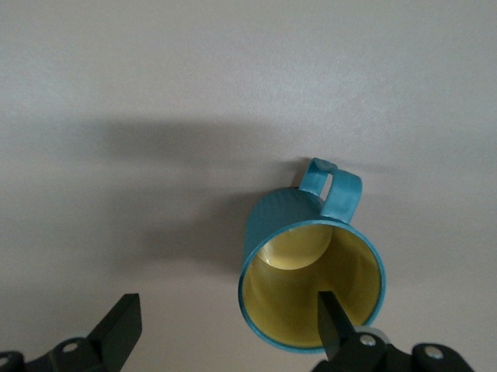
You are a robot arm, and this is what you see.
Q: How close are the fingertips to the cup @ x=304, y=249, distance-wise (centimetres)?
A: 10.4 cm
